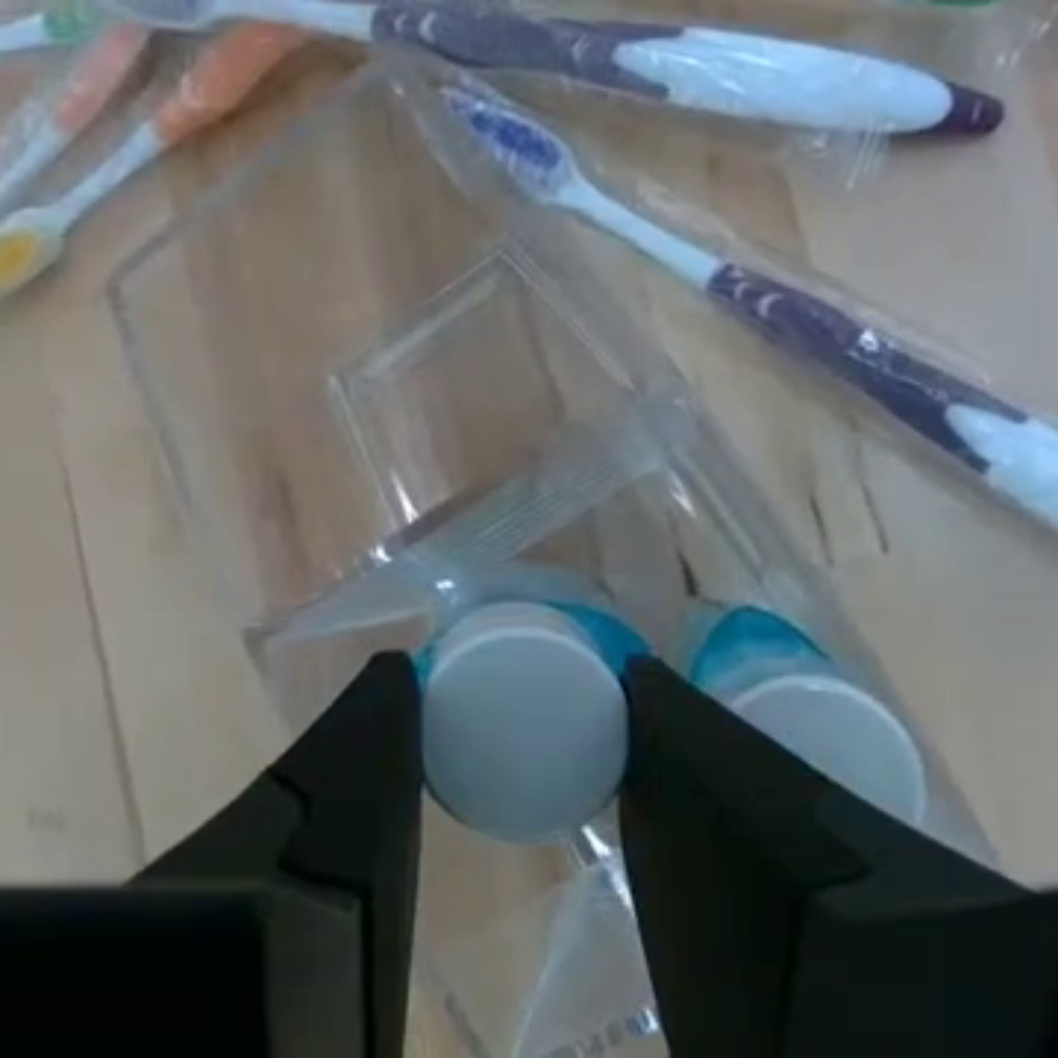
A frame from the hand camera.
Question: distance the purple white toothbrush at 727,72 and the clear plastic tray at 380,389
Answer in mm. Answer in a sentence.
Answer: It's about 92 millimetres.

